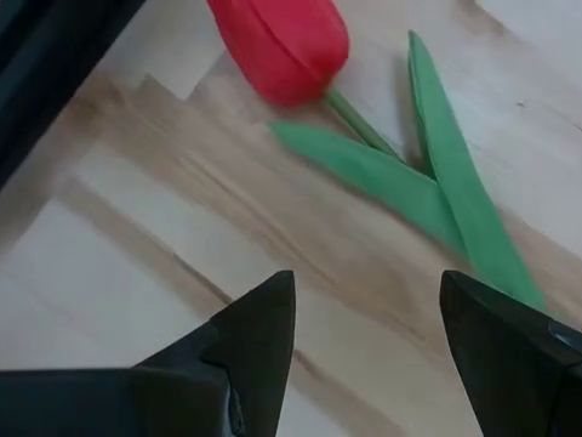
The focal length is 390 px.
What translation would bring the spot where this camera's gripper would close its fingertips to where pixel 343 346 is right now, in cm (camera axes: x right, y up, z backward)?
(-0.2, -2.7, -3.5)

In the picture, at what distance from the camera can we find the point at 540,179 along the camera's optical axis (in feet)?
0.434

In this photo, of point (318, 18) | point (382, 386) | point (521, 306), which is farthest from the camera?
point (382, 386)

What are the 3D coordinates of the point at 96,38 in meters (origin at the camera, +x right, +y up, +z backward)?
(-0.065, 0.060, -0.139)

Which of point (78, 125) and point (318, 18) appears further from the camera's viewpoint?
point (78, 125)

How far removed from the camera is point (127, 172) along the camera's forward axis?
147 millimetres

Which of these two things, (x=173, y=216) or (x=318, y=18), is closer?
(x=318, y=18)

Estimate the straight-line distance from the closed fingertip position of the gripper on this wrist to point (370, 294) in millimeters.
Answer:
34

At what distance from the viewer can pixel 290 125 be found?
0.432ft

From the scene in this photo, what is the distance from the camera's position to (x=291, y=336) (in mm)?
97

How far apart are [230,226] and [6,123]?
3.02 inches

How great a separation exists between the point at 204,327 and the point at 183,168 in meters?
0.083

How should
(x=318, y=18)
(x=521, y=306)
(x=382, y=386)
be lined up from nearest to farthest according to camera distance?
(x=521, y=306), (x=318, y=18), (x=382, y=386)

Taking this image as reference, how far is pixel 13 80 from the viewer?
0.128 m

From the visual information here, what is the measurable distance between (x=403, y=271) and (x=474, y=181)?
0.131ft

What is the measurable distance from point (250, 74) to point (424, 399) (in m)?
0.128

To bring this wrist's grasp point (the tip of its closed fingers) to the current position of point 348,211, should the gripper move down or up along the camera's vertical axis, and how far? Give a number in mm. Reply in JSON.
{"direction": "up", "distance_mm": 23}

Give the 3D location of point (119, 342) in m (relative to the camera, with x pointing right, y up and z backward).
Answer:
(-0.063, -0.046, -0.152)

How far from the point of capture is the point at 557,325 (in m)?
0.067

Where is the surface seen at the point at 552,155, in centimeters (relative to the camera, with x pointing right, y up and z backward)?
(9.4, 2.3, -13.2)

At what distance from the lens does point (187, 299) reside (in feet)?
0.483

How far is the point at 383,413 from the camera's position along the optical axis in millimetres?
142

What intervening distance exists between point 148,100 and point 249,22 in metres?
0.051

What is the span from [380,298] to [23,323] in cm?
13.4

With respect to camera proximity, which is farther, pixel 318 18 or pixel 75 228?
pixel 75 228

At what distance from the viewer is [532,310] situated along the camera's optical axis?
0.074 m

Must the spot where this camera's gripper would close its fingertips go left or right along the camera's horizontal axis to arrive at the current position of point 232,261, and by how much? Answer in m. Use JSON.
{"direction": "left", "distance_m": 0.043}
